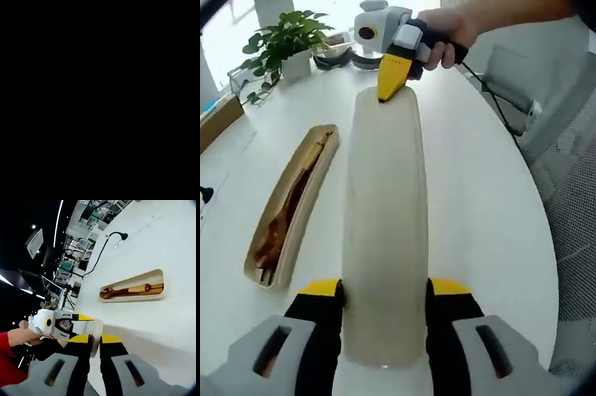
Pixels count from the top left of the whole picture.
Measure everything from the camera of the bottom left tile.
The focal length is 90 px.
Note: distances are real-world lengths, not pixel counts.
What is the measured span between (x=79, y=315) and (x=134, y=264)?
228 millimetres

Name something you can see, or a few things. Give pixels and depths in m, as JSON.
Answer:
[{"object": "spoon", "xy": [121, 290], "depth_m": 0.214}]

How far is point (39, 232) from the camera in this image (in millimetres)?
1920

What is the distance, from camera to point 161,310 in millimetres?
124

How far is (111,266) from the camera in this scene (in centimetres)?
34.7

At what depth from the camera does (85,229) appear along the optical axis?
470.2 cm

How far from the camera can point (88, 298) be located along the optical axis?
1.562 ft

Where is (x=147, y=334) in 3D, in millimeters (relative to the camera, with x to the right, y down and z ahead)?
(93, 68, 132)

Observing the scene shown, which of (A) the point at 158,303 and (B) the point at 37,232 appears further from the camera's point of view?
(B) the point at 37,232

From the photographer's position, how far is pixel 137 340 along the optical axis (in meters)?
0.15

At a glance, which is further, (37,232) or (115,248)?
(37,232)

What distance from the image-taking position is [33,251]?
2.33 meters

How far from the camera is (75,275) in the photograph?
6.755 ft

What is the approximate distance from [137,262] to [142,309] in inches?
5.40

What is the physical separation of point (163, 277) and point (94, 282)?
1.279 ft

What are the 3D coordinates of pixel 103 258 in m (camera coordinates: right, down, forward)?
(0.032, -0.229, 0.471)

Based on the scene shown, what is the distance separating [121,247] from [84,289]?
16.26 inches

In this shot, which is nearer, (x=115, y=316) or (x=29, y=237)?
(x=115, y=316)
